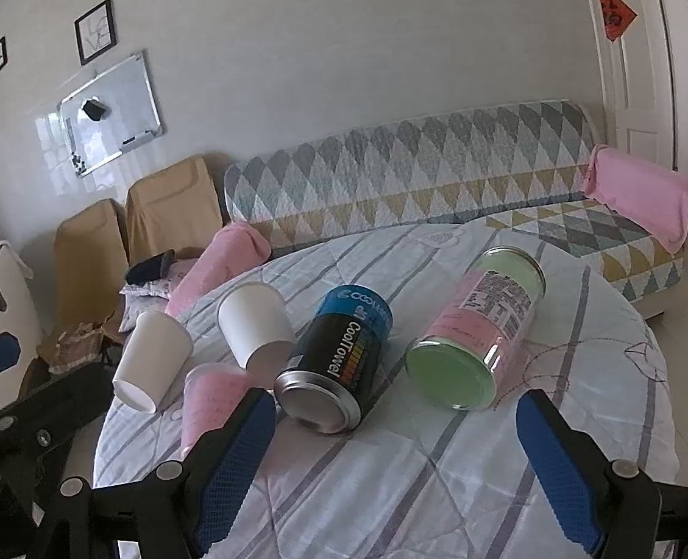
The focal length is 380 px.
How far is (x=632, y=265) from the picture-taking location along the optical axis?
0.908m

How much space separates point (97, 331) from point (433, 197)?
1.578 meters

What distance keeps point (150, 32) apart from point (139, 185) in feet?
2.433

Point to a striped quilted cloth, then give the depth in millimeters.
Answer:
(401,520), 183 millimeters

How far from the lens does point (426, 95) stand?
145.8 centimetres

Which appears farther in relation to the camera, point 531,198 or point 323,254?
point 531,198

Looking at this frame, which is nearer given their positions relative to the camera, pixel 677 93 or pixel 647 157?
pixel 677 93

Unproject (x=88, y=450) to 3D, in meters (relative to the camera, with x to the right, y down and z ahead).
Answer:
(-1.225, 0.752, 1.315)

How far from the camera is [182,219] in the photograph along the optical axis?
1581 mm

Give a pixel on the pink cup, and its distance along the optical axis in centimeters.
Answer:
(206,398), 24.0 centimeters

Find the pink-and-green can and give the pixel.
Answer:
(478, 334)

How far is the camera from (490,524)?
16.2 cm

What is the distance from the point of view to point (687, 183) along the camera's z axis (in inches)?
32.71

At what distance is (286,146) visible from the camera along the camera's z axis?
1557mm

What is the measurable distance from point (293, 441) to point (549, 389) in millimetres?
192

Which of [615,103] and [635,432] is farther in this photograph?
[615,103]

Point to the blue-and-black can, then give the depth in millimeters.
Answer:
(340,361), 250 millimeters

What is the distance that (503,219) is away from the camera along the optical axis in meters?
1.352

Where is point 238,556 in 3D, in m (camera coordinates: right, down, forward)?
(-0.073, 0.169, 0.181)

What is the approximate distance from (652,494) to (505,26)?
1.834 m

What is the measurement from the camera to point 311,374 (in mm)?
238
